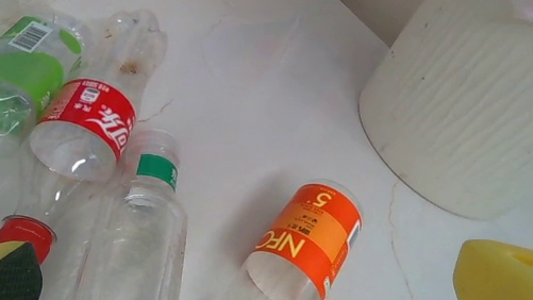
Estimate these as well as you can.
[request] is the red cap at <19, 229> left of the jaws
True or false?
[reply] true
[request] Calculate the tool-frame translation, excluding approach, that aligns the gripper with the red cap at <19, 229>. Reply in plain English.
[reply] To center the red cap at <19, 229> on the tool axis, the gripper moves 12.5 cm left and 9.0 cm down.
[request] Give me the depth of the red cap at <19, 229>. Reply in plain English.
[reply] Seen from the camera, the red cap at <19, 229> lies at a depth of 23.2 cm.
